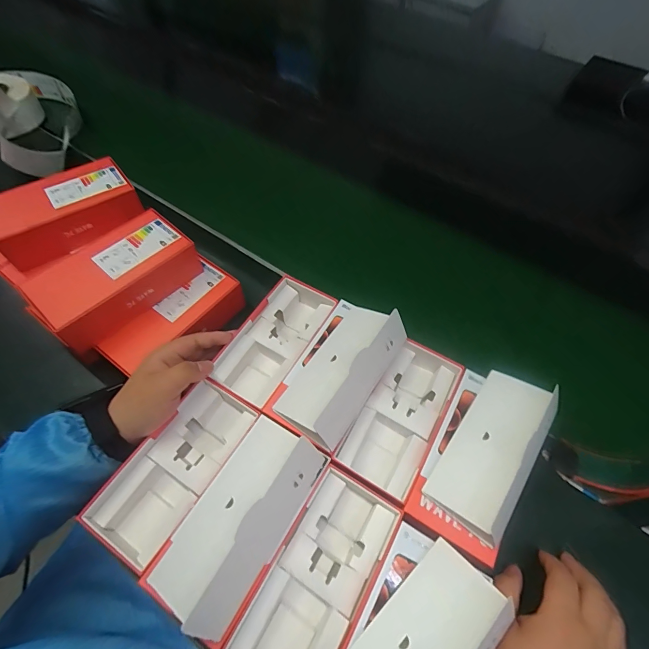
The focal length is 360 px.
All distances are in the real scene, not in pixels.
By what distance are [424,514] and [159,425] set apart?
11.23 inches

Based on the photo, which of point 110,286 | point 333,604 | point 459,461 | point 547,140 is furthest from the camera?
point 547,140

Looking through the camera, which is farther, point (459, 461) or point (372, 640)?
point (459, 461)

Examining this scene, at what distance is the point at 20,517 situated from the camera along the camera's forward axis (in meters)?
0.33

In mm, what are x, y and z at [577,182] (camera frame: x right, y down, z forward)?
(759, -428, 1094)

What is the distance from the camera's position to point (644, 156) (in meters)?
0.99

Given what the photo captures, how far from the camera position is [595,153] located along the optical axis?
1044 mm

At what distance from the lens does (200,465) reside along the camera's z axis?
0.39 meters

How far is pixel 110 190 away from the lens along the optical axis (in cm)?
49.1

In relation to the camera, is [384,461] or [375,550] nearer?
[375,550]

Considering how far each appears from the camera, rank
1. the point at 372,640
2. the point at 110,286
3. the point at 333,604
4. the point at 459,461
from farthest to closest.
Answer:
1. the point at 110,286
2. the point at 459,461
3. the point at 333,604
4. the point at 372,640

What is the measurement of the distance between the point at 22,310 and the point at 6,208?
0.912ft

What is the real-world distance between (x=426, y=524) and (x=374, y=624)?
9.2 cm

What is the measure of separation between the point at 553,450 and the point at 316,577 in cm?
32.1

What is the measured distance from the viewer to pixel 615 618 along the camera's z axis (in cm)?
32.7

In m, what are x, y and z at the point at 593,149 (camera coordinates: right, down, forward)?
(0.770, -0.500, 1.042)

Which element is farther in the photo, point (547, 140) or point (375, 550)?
point (547, 140)

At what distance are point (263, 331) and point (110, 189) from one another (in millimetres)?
282

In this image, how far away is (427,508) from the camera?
0.36 metres

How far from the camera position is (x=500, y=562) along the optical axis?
37.7 centimetres

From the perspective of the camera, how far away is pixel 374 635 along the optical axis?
29.8 cm

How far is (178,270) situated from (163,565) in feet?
1.04

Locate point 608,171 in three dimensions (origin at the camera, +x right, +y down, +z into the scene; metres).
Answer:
(0.813, -0.437, 1.044)
